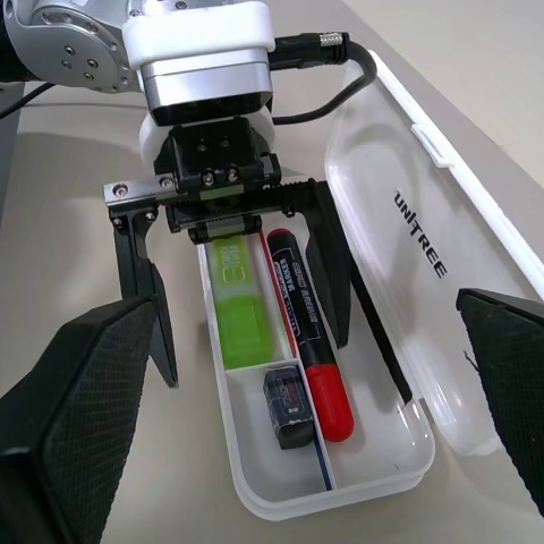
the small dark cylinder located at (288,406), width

1.8 cm

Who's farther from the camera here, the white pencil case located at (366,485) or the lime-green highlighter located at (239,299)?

Probably the lime-green highlighter.

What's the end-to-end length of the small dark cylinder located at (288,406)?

It measures roughly 3.6 cm.

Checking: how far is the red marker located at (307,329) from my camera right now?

Depth: 21.7 cm.

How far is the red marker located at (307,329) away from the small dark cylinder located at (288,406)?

Looks like 4.0 cm.

